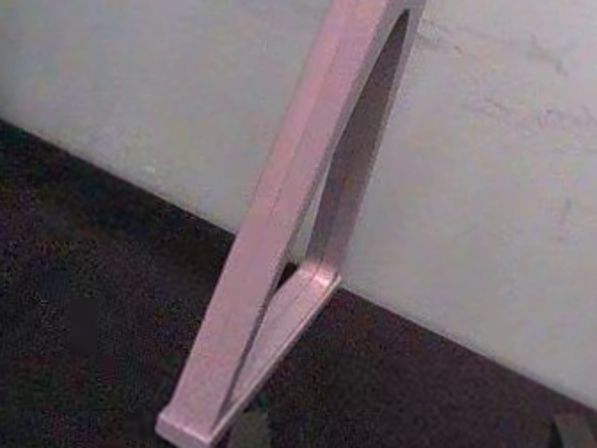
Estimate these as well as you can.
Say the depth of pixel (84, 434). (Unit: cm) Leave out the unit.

29.9

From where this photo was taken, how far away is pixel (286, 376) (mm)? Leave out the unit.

363

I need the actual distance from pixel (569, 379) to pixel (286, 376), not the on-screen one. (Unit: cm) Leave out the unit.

18.7

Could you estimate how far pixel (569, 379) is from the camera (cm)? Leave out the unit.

42.5

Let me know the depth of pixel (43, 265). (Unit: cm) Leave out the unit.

38.3

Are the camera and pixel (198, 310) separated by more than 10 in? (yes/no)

Yes.

